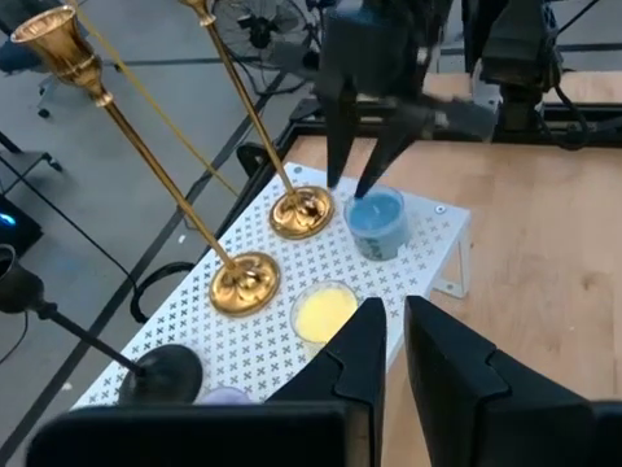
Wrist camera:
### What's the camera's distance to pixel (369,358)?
0.070 meters

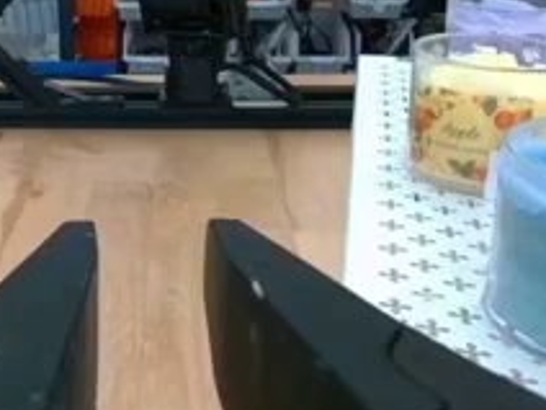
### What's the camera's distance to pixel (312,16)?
2.428 meters

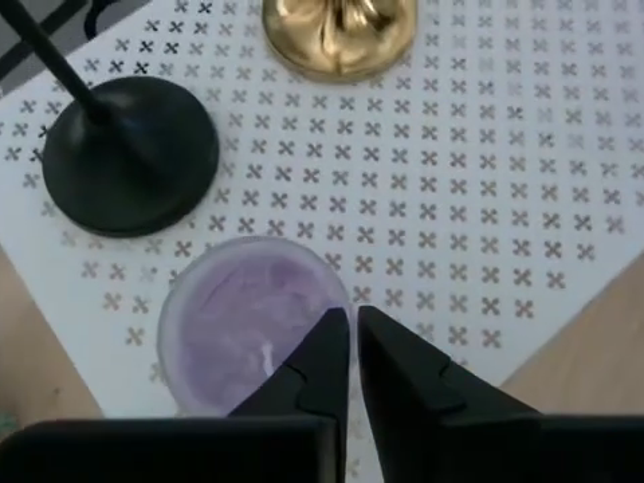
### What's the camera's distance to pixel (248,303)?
0.128 meters

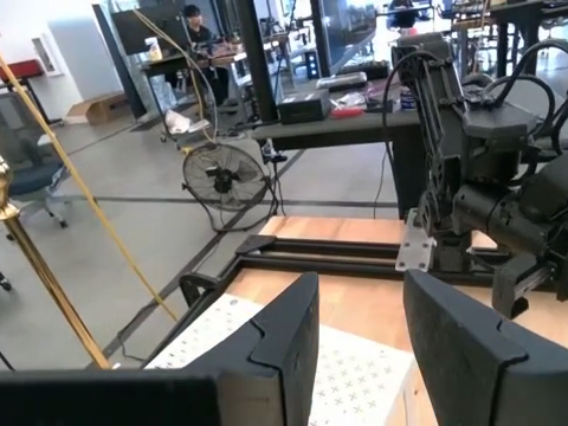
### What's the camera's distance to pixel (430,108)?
0.491 meters

